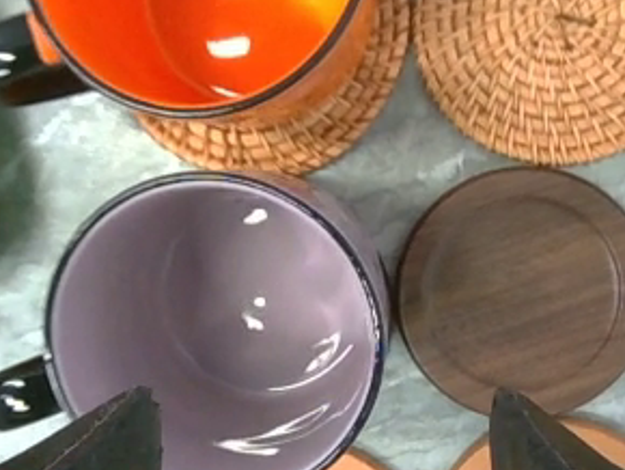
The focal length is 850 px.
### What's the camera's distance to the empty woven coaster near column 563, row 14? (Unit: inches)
11.3 in

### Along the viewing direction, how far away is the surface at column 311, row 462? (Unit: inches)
8.7 in

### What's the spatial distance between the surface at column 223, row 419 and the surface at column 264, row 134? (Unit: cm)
10.0 cm

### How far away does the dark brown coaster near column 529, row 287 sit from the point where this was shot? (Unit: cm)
29.5 cm

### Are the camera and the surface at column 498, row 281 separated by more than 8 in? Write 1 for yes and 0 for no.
1

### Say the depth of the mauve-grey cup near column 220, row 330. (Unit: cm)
30.3 cm

